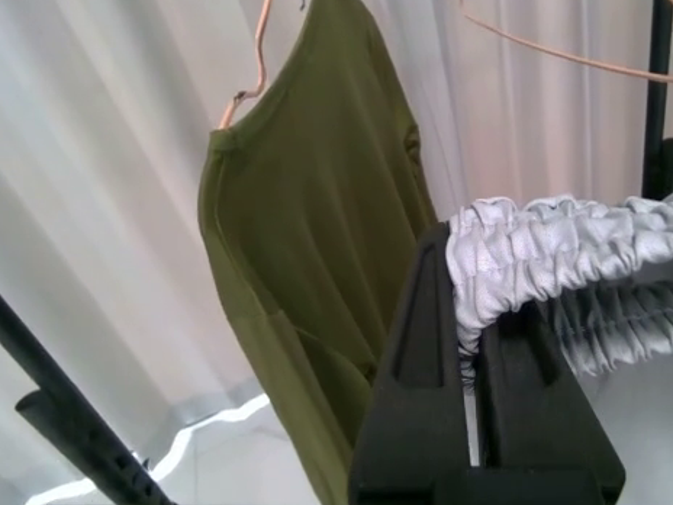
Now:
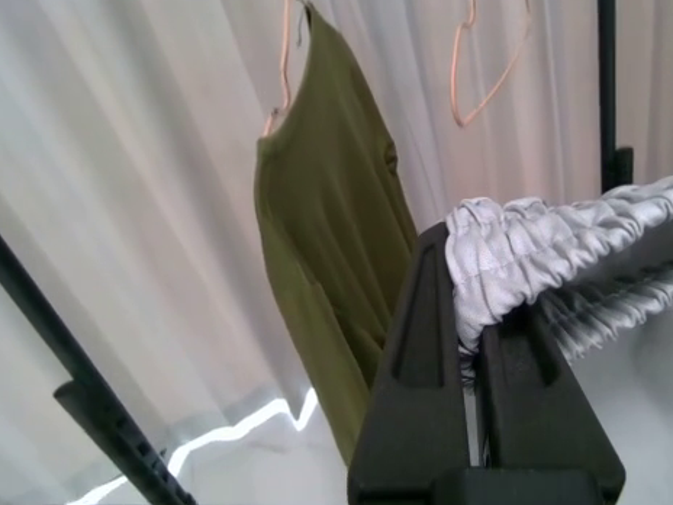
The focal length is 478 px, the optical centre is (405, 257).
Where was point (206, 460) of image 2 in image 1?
[210, 444]
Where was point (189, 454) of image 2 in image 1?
[193, 435]
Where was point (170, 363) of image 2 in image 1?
[173, 345]
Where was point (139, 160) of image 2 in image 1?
[139, 134]
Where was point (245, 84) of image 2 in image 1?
[253, 54]
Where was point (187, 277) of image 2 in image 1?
[191, 258]
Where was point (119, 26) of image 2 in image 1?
out of view
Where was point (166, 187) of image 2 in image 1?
[167, 164]
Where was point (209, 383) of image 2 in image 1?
[213, 367]
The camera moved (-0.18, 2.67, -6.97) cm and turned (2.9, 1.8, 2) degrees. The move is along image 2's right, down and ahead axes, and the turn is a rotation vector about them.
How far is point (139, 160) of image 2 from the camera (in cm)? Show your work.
In image 1: (139, 134)
Lens distortion: small
Corrected for the turn = (139, 134) rotated by (-2.9, -1.8, -2) degrees = (118, 167)
Shift in x = 118 − 139 = -21 px
Pixels from centre = 118 − 405 = -287 px
Depth = (focal length × move right − pixels from centre × move ahead) / shift = (478 × (-0.18) − (-287) × (-6.97)) / (-21) = (-86.04 − 2000.39) / (-21) = -2086.43 / (-21) = 99.4 cm
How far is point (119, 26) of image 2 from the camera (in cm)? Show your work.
In image 1: out of view, so can't triangulate
Estimated depth ≈ 90.9 cm
